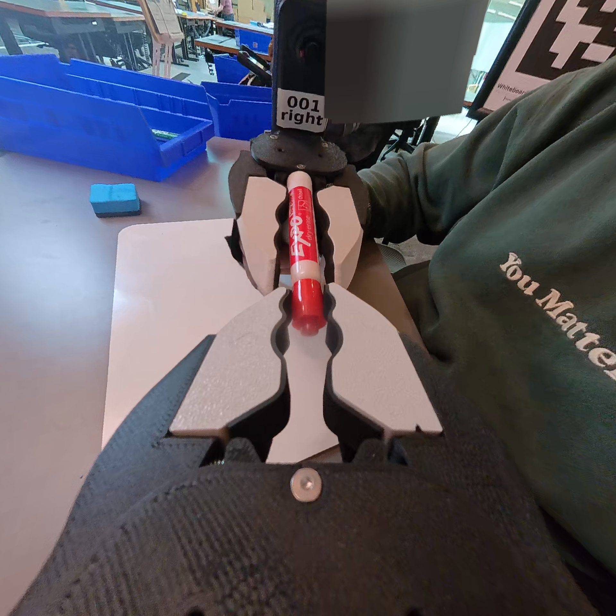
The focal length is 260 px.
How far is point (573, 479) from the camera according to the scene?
6.03 inches

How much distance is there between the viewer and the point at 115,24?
9.476ft

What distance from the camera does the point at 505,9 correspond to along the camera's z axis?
3.723 meters

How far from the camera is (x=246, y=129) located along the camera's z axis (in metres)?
0.635

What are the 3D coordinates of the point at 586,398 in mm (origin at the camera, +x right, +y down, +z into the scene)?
(168, 55, 155)

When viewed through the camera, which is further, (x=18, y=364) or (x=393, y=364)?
(x=18, y=364)

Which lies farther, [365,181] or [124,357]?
[365,181]

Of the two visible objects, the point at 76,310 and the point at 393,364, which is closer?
the point at 393,364

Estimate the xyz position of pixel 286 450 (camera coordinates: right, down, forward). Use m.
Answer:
(-0.015, 0.100, 0.182)

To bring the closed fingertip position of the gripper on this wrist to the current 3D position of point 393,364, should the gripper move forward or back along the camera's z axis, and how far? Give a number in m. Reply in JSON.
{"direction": "back", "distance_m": 0.062}

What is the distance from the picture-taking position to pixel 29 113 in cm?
36.0

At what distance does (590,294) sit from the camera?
17.4 centimetres

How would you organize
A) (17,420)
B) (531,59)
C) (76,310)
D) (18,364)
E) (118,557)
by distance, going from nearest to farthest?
(118,557) < (17,420) < (18,364) < (76,310) < (531,59)

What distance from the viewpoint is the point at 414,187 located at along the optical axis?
14.80 inches

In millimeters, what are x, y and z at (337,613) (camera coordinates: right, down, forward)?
(4, 43, 36)

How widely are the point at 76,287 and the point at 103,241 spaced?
79 mm

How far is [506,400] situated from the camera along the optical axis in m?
0.190

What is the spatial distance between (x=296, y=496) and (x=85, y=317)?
26.7cm

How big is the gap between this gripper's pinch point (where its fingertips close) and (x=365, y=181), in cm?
27.6

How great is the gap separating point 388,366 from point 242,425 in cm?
4.6

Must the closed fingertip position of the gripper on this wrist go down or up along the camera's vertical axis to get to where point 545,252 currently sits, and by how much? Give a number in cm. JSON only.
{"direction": "up", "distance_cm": 3.5}

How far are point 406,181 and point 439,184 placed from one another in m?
0.046

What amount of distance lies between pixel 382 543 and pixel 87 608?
4.4 cm

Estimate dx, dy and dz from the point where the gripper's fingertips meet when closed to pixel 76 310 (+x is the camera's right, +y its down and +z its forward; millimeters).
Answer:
(-209, 11, 89)

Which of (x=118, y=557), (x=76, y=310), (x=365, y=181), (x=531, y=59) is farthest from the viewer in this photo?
(x=531, y=59)

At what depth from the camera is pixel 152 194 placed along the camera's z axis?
0.390 metres

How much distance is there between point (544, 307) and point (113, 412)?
322mm
